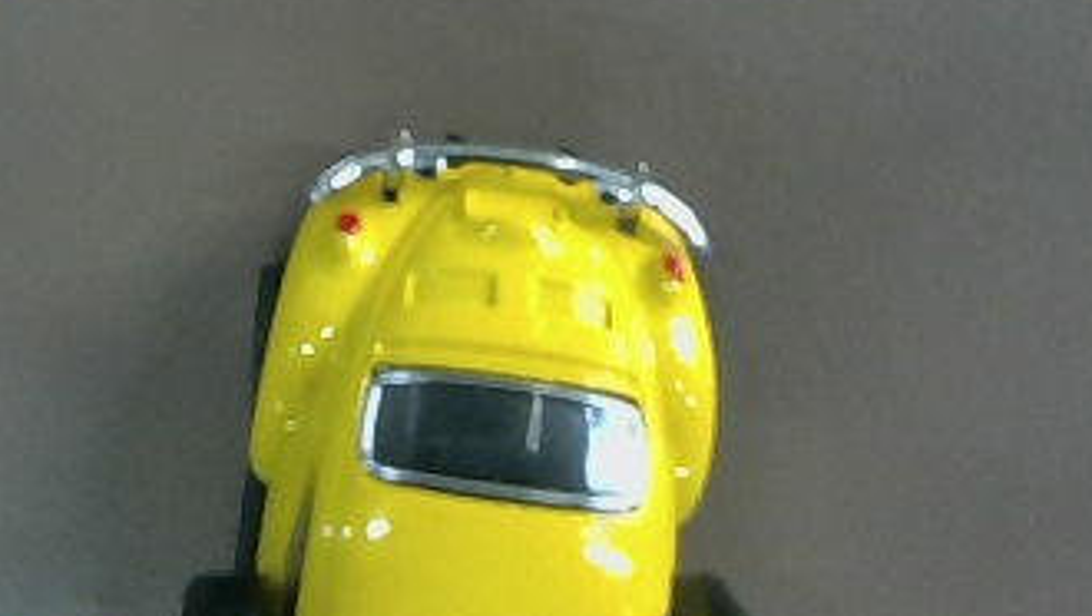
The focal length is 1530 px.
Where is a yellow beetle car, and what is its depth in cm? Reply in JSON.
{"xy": [484, 422], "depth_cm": 14.2}
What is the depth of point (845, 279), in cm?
17.2
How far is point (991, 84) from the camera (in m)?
0.168
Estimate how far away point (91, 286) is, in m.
0.172
